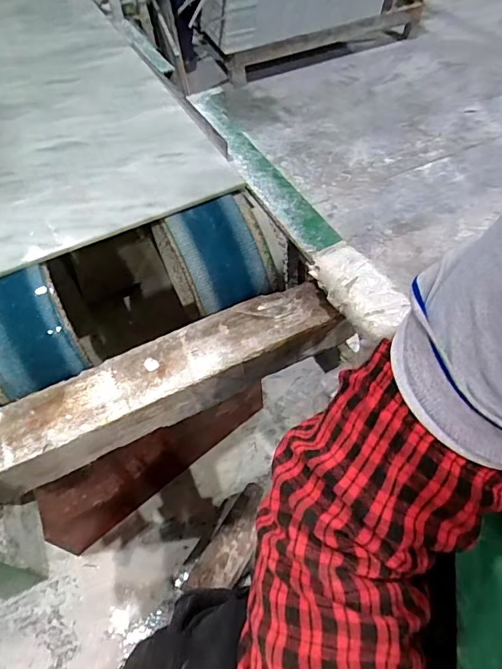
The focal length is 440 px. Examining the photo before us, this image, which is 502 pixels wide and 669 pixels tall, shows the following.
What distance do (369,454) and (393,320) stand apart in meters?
0.34

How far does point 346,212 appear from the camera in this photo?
5.729ft

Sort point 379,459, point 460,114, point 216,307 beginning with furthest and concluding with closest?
1. point 460,114
2. point 216,307
3. point 379,459

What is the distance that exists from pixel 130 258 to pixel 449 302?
1378 mm

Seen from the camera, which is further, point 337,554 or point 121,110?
point 121,110

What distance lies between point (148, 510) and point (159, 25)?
4.961 ft

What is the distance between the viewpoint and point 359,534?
0.23 m

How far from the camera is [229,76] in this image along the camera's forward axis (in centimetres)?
253.1

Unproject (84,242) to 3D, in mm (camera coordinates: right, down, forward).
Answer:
(-239, -132, 621)

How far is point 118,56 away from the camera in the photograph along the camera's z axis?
3.203 ft

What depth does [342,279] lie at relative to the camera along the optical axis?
0.58m

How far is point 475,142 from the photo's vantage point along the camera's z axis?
6.254 feet

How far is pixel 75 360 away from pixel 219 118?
564mm

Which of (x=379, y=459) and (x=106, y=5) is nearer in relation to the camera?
(x=379, y=459)

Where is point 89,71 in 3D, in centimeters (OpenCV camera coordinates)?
(-35.8, -58.1, 94.5)

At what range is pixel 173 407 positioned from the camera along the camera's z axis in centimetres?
63.4

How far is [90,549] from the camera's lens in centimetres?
107.4

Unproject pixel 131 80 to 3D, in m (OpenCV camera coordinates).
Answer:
(-0.251, -0.533, 0.903)

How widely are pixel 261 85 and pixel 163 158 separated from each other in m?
2.10

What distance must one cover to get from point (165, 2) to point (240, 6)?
3.148ft

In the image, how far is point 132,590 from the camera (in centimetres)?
101.8

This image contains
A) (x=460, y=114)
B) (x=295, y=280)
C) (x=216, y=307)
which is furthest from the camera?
(x=460, y=114)
